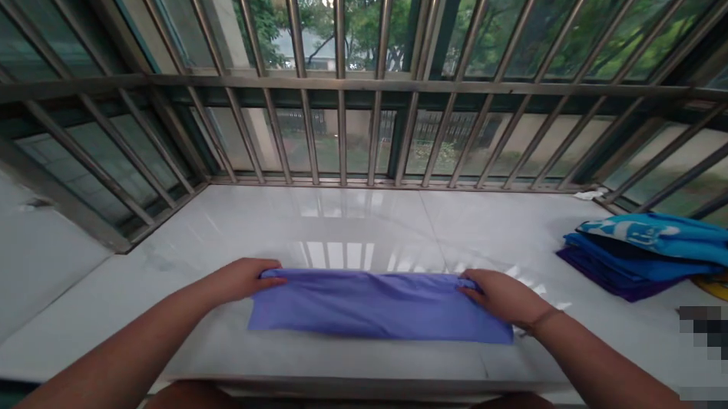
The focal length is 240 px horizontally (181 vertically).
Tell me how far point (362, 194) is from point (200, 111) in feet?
2.002

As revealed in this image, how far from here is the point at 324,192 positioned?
3.110 feet

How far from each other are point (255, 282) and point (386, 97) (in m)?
0.690

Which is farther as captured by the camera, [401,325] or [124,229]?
[124,229]

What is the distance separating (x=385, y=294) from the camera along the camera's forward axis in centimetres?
46.0

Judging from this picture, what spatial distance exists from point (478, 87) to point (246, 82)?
60.3cm

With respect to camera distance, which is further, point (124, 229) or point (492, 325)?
point (124, 229)

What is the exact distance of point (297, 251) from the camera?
1320mm

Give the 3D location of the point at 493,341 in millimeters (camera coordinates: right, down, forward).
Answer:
(223, 315, 414)

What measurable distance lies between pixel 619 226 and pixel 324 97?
33.64 inches

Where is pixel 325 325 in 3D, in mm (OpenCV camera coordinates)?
(-70, 285, 421)

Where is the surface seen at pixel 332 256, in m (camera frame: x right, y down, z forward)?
(-0.180, 0.389, 1.348)

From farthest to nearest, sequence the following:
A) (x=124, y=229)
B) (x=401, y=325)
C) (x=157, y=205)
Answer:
(x=157, y=205), (x=124, y=229), (x=401, y=325)

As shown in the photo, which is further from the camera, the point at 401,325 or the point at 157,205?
the point at 157,205

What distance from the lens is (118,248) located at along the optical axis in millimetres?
583

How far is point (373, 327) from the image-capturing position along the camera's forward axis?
42.2 cm

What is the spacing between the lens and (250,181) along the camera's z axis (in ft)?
2.942

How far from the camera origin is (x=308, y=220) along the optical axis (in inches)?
42.34

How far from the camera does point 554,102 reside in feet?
2.218

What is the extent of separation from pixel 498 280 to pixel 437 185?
22.71 inches

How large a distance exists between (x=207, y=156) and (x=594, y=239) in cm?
122.8

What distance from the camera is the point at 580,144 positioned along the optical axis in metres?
0.868

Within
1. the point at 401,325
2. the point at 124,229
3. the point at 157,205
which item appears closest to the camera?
the point at 401,325
